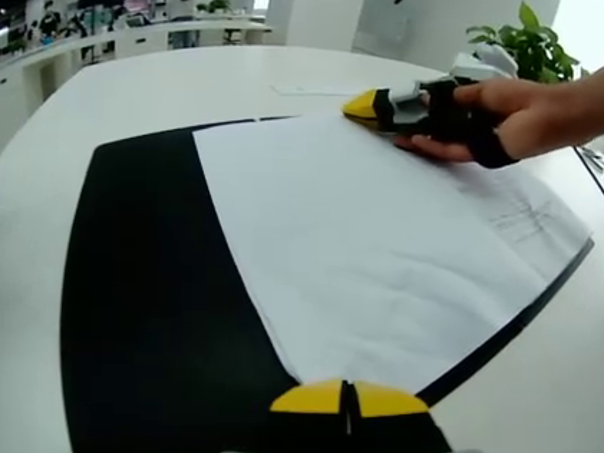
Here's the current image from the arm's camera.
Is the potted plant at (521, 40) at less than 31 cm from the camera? Nope
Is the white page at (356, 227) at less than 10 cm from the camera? Nope
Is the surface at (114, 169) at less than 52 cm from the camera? Yep
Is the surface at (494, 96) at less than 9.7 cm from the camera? Nope
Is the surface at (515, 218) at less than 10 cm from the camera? Nope
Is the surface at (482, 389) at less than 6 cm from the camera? Nope
